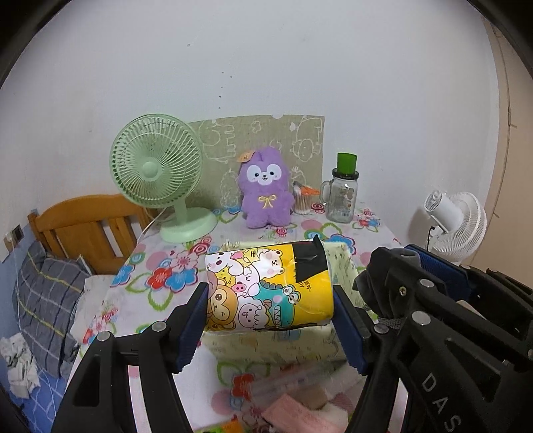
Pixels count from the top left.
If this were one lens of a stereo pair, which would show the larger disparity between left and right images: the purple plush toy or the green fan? the green fan
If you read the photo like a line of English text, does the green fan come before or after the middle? before
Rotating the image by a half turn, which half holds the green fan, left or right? right
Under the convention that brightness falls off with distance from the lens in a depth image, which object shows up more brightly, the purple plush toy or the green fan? the green fan
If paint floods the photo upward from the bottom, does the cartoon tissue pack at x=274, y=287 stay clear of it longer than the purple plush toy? no
